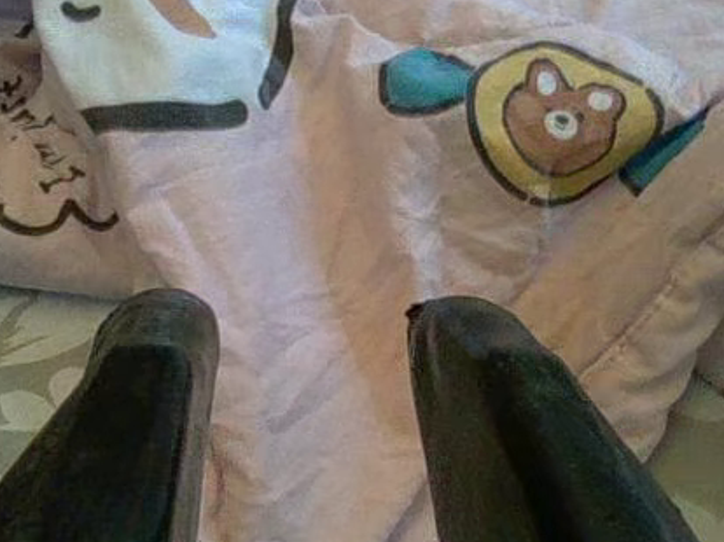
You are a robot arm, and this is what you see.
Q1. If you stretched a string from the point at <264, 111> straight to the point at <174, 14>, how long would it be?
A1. 5.1 centimeters

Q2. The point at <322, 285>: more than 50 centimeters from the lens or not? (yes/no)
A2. No

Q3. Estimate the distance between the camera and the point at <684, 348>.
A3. 26.0 centimeters

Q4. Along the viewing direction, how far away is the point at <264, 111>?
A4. 28.3 centimeters

